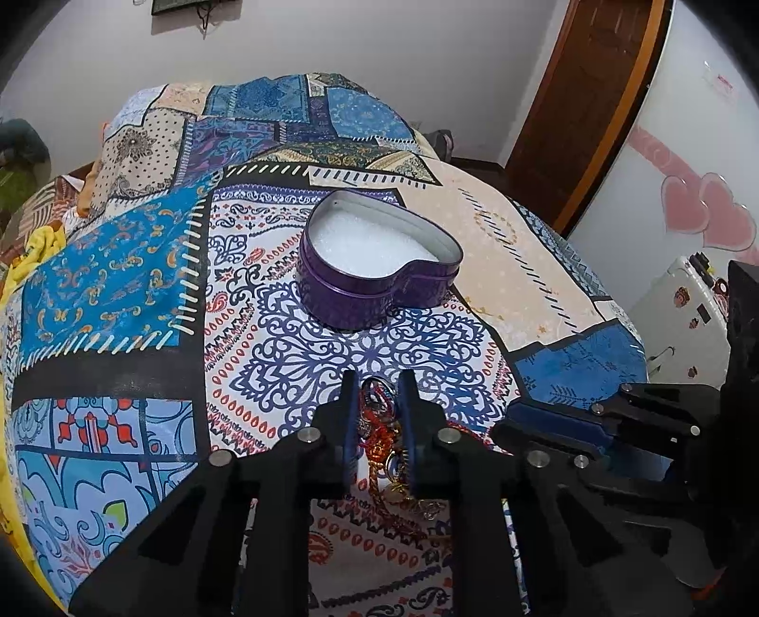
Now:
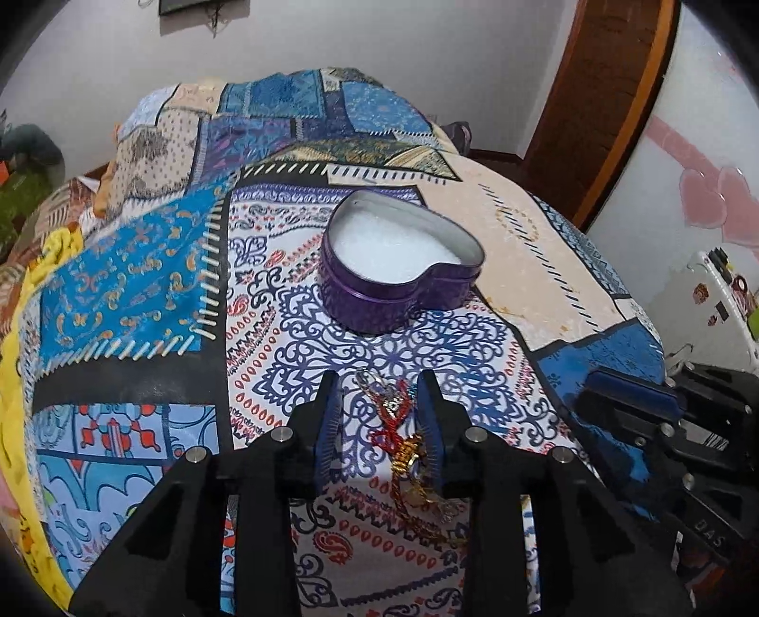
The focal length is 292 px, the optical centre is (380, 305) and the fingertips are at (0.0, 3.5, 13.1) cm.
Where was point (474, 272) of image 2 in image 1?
[452, 270]
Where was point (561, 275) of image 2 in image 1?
[540, 277]
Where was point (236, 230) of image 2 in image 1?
[216, 228]
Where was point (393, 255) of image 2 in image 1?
[372, 252]
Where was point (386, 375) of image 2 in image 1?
[364, 371]
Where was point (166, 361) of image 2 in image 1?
[145, 356]
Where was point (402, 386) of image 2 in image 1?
[379, 382]
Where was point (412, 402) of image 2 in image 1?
[390, 398]
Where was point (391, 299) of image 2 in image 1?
[369, 294]
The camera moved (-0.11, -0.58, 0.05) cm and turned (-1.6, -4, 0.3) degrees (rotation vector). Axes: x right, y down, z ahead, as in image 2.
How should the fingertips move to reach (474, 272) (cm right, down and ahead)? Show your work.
Same point in image 1: (452, 270)
Lens distortion: too large to triangulate
Depth by eye ~ 16.2 cm
Right of the camera ~ 5.5 cm
Down from the camera ~ -1.9 cm
From the fingertips = (right, down, depth) - fingertips = (5.5, -1.9, 16.2) - (0.0, 3.5, 13.1) = (5.5, -5.4, 3.1) cm
Would the fingertips close on that exact spot? no
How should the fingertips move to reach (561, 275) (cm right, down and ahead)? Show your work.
Same point in image 1: (540, 277)
Lens distortion: too large to triangulate
Depth by eye ~ 23.4 cm
Right of the camera ~ 16.9 cm
Down from the camera ~ -2.8 cm
From the fingertips = (right, down, depth) - fingertips = (16.9, -2.8, 23.4) - (0.0, 3.5, 13.1) = (16.9, -6.3, 10.3) cm
Would the fingertips close on that exact spot? no
